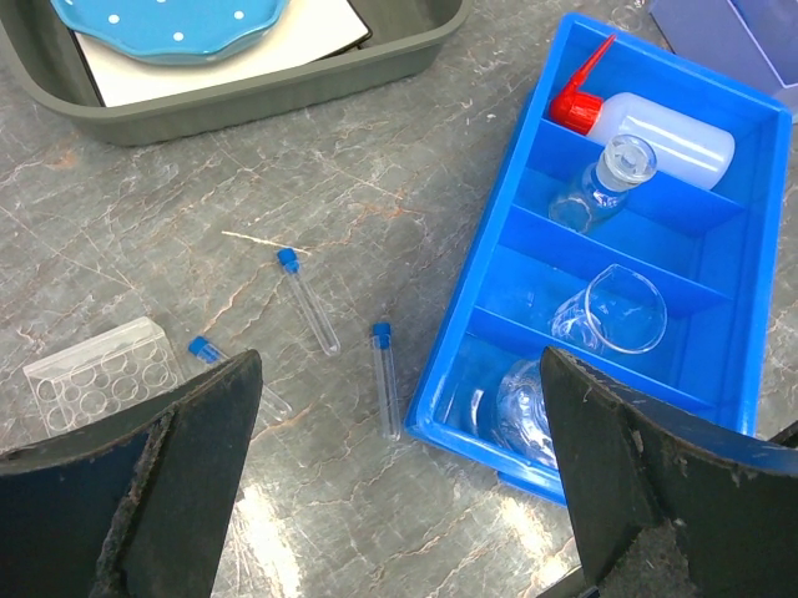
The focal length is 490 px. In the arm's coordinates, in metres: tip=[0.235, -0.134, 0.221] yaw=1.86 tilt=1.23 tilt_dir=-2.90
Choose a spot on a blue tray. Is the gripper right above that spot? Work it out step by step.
Blue tray: pixel (702, 243)
Spot straight below the gripper: (365, 428)
Error right in the picture ≈ 0.281 m
Error up in the picture ≈ 0.153 m
Picture right, in the arm's axes = (cos(yaw), sin(yaw)) = (cos(1.86), sin(1.86)) = (-0.285, 0.958)
Picture up, in the arm's axes = (-sin(yaw), cos(yaw)) = (-0.958, -0.285)
Move = error right × picture right + error up × picture up = 0.281 × (-0.285, 0.958) + 0.153 × (-0.958, -0.285) = (-0.227, 0.226) m
Goal = tip + move = (0.235, -0.134) + (-0.227, 0.226) = (0.008, 0.092) m
Distance to move = √((-0.227)² + 0.226²) = 0.320 m
Lined up (within 0.02 m)? 0.320 ≥ 0.02, so no
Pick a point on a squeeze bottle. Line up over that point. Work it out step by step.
Squeeze bottle: pixel (693, 150)
Spot straight below the gripper: (365, 428)
Error right in the picture ≈ 0.257 m
Error up in the picture ≈ 0.215 m
Picture right, in the arm's axes = (cos(yaw), sin(yaw)) = (cos(1.86), sin(1.86)) = (-0.285, 0.958)
Picture up, in the arm's axes = (-sin(yaw), cos(yaw)) = (-0.958, -0.285)
Move = error right × picture right + error up × picture up = 0.257 × (-0.285, 0.958) + 0.215 × (-0.958, -0.285) = (-0.279, 0.185) m
Goal = tip + move = (0.235, -0.134) + (-0.279, 0.185) = (-0.044, 0.051) m
Distance to move = √((-0.279)² + 0.185²) = 0.335 m
Lined up to begin with (within 0.02 m)? 0.335 ≥ 0.02, so no
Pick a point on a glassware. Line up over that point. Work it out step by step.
Glassware: pixel (596, 196)
Spot straight below the gripper: (365, 428)
Error right in the picture ≈ 0.163 m
Error up in the picture ≈ 0.162 m
Picture right, in the arm's axes = (cos(yaw), sin(yaw)) = (cos(1.86), sin(1.86)) = (-0.285, 0.958)
Picture up, in the arm's axes = (-sin(yaw), cos(yaw)) = (-0.958, -0.285)
Move = error right × picture right + error up × picture up = 0.163 × (-0.285, 0.958) + 0.162 × (-0.958, -0.285) = (-0.202, 0.110) m
Goal = tip + move = (0.235, -0.134) + (-0.202, 0.110) = (0.033, -0.024) m
Distance to move = √((-0.202)² + 0.110²) = 0.230 m
Lined up to begin with (within 0.02 m)? 0.230 ≥ 0.02, so no
